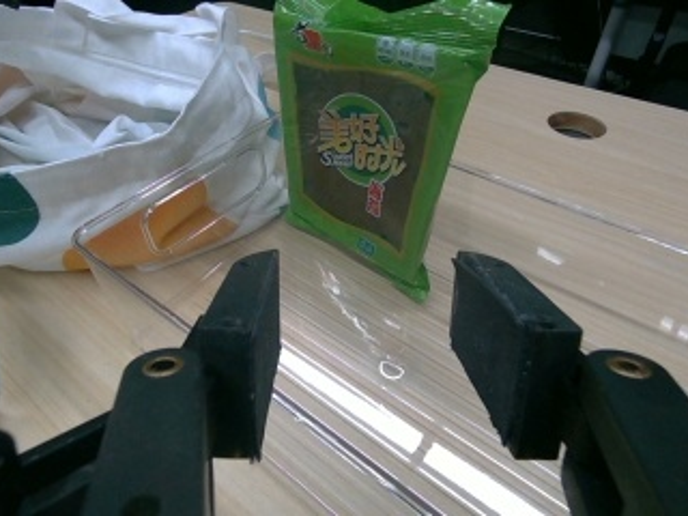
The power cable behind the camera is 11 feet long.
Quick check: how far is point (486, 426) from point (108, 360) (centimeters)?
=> 19.7 cm
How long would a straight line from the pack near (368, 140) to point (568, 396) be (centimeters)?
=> 18.3 cm
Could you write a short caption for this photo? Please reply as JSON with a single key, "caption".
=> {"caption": "A robot gripper facing a green packet on a table, with a white cloth bag nearby"}
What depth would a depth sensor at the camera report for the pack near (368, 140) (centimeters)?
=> 23.6 cm
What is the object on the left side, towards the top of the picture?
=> A white cloth bag with coloured spots
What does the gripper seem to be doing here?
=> Reaching to pick up a packet
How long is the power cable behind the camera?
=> 11 feet
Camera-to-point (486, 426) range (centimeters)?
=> 22.1 cm
